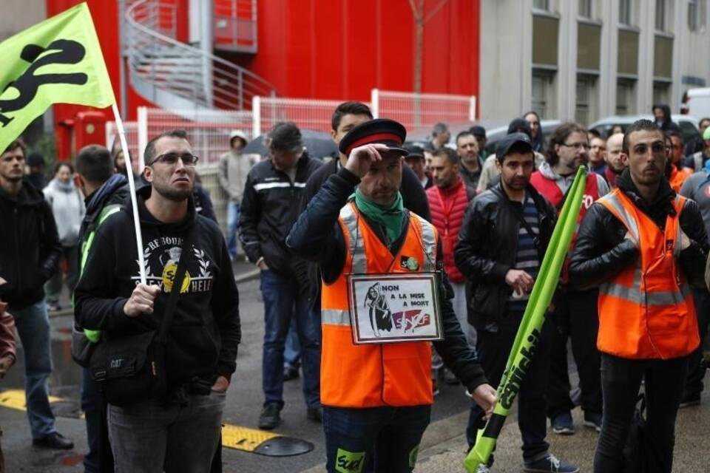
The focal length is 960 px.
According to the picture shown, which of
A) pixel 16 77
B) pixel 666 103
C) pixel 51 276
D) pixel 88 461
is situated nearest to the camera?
pixel 16 77

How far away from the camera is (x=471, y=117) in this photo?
25.6 meters

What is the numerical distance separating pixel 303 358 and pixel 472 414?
1692mm

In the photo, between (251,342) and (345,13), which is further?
(345,13)

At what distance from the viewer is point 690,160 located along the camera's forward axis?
34.4ft

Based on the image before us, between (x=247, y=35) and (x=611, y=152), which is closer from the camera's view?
(x=611, y=152)

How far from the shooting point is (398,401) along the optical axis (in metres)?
3.76

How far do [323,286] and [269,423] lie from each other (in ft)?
10.3

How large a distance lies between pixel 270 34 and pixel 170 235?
21.1 metres

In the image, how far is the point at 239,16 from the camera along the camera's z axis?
24.3 m

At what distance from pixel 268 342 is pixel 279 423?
1.94 feet

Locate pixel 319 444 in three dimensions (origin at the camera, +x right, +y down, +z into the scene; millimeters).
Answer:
(-236, 1398, 6453)

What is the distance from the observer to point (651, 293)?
4.66 meters

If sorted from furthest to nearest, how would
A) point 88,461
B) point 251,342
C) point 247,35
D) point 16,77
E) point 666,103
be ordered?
point 666,103 → point 247,35 → point 251,342 → point 88,461 → point 16,77

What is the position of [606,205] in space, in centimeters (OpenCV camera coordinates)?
(125, -15, 477)

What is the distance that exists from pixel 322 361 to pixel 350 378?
20 cm

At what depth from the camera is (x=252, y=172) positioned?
7.20m

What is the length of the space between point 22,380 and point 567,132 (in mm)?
5233

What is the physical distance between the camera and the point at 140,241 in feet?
12.6

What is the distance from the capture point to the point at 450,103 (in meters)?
25.0

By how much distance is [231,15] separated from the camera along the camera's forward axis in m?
24.2

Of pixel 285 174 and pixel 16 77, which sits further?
pixel 285 174

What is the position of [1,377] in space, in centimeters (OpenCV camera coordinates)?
(-143, 57, 390)
